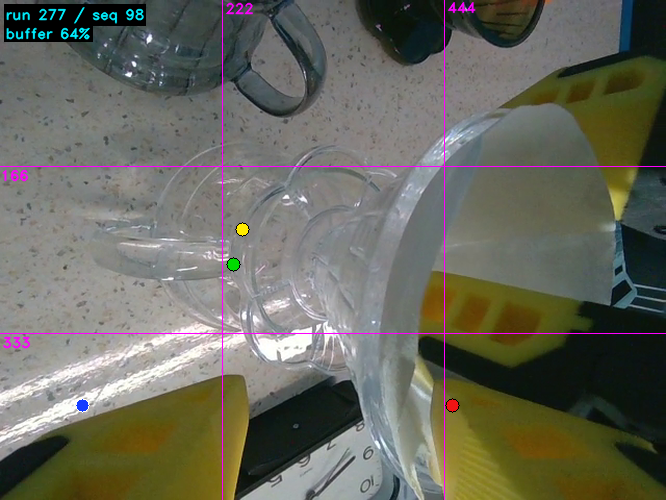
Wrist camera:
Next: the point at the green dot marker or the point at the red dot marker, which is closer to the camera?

the point at the red dot marker

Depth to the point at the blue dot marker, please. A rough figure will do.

roughly 208 mm

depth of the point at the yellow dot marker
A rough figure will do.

roughly 249 mm

